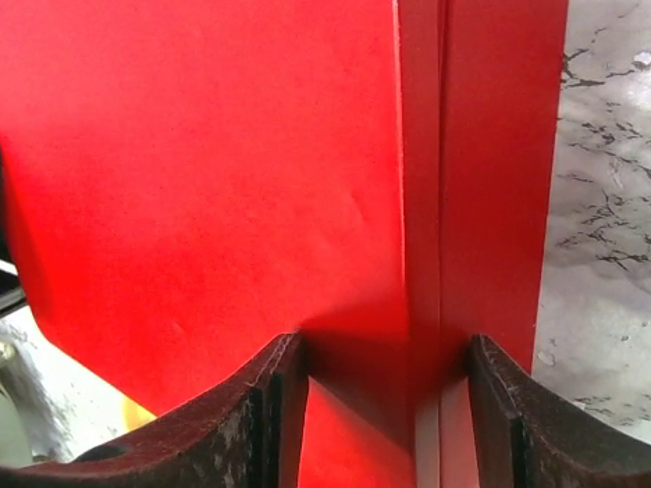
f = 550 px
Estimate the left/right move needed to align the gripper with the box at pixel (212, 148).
4.3 centimeters to the left
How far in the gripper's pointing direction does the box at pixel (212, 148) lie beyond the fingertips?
3.1 centimeters
